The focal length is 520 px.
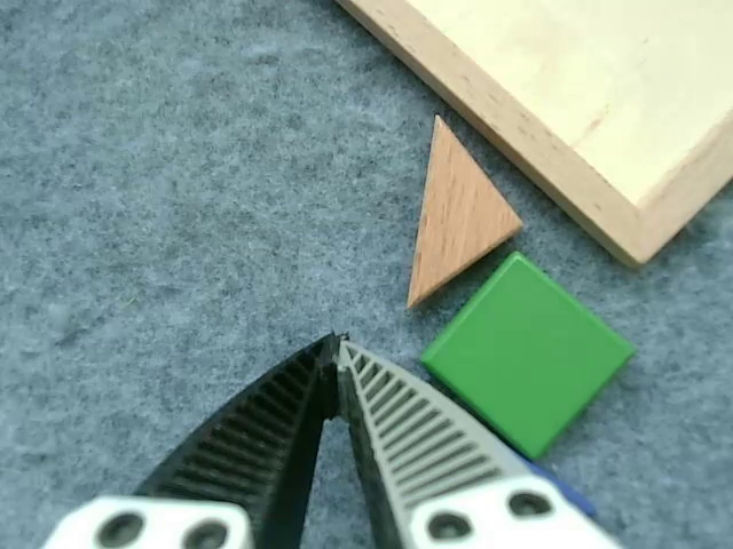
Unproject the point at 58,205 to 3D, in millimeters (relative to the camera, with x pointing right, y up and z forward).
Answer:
(-85, 20, 144)

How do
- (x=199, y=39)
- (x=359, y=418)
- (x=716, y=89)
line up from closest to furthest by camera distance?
(x=359, y=418), (x=716, y=89), (x=199, y=39)

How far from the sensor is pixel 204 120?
0.459 ft

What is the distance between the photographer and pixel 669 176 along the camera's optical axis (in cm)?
12.1

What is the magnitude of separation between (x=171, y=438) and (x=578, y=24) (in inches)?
5.76

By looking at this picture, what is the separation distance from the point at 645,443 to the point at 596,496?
1.7 cm

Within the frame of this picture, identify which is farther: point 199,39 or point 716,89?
point 199,39

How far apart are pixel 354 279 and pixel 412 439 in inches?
2.04

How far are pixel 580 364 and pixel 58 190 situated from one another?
0.467 feet

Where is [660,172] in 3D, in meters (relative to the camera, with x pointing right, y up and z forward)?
(0.069, 0.024, 0.121)

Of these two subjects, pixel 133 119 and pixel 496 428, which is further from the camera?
pixel 133 119

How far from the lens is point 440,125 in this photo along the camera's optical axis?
0.12 m

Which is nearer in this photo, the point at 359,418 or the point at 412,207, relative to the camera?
the point at 359,418

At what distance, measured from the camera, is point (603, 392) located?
0.403ft

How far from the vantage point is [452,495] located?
0.07 meters

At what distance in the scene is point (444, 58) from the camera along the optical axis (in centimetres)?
12.6

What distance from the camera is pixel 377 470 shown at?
0.09 meters

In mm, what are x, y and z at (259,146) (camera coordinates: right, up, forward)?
(-28, 35, 138)

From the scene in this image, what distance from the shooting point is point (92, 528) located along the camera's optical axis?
0.07m

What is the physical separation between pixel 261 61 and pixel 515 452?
11.8 cm

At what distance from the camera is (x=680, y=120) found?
12.2 centimetres

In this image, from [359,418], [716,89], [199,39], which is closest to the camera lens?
[359,418]

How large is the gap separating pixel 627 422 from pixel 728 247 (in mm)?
48
